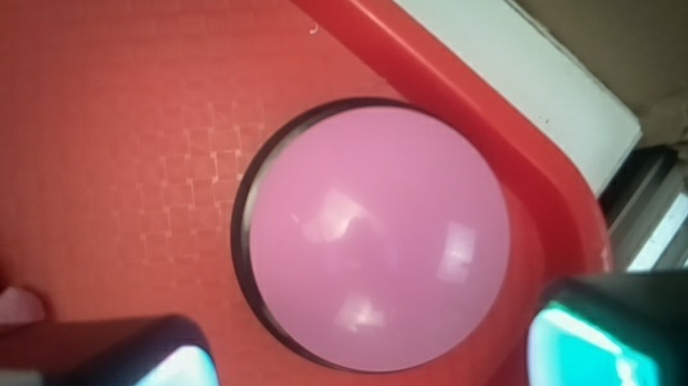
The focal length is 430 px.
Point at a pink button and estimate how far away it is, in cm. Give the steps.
Position in the image: (379, 251)
Edge pixels: (377, 103), (377, 372)
Size in pixels = 372 − 103 = 269 px
Actual size ≈ 7.2 cm
Depth = focal length × actual size / size in pixels = 430 × 7.2 / 269 = 11.5 cm
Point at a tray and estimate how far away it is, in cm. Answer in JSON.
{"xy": [132, 57], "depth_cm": 13.8}
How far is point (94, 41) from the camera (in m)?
0.14
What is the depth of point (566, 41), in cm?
16.6
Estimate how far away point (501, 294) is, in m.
0.15
